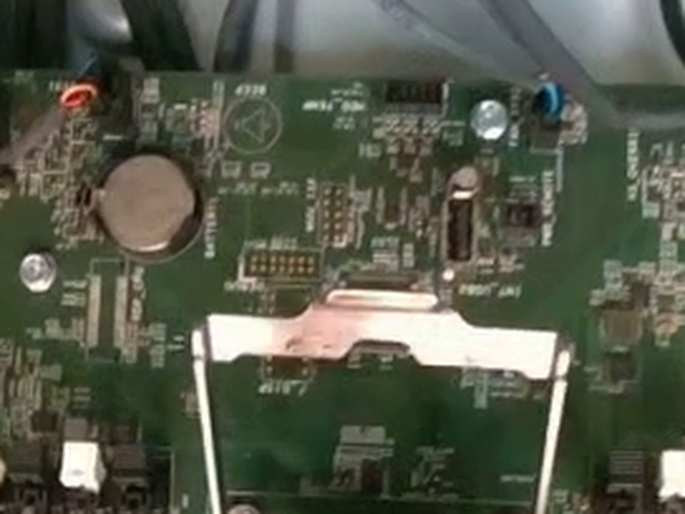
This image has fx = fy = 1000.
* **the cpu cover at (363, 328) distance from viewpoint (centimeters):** 19
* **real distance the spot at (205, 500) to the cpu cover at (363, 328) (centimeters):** 5
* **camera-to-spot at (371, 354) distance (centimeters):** 21
